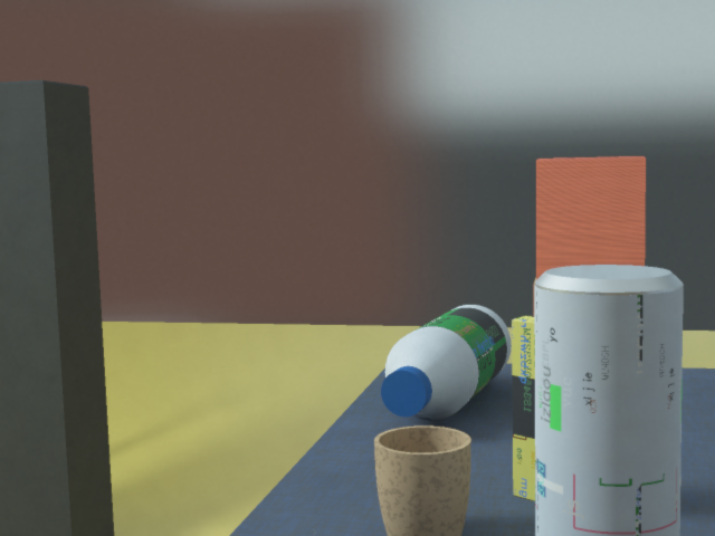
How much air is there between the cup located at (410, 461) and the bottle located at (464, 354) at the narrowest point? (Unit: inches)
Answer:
Around 5 in
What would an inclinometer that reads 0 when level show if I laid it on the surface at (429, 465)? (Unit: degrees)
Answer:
Around 89°
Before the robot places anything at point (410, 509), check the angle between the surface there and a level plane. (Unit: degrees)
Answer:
Around 83°
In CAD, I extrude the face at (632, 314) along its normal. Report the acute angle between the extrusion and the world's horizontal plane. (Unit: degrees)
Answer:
Around 0°
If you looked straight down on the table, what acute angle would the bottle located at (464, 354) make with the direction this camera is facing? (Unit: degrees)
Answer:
Around 22°
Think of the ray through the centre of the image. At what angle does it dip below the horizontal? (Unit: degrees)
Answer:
Around 7°
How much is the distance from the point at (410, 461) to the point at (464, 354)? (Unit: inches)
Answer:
Around 8 in
